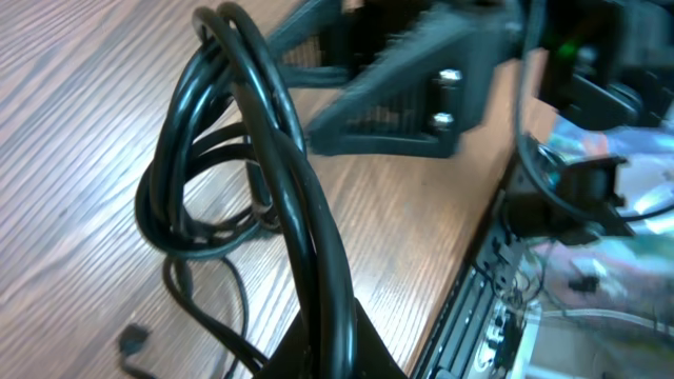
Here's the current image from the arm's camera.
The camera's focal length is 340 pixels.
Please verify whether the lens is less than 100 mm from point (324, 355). Yes
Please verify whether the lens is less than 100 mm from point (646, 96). No
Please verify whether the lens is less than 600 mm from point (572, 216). Yes
